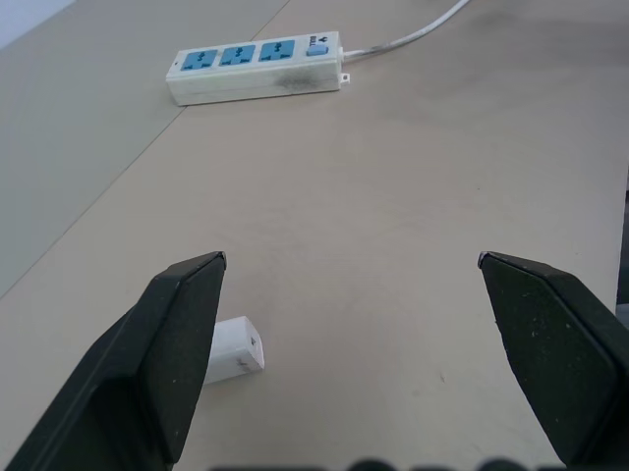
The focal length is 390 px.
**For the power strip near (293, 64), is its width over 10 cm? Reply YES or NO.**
NO.

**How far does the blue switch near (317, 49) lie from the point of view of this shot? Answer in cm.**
Approximately 36.3 cm.

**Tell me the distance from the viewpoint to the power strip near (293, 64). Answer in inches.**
Approximately 14.3 in.

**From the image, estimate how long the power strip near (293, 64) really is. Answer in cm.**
Approximately 17.5 cm.

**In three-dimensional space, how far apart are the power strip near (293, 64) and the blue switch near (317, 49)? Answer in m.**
Approximately 0.027 m.

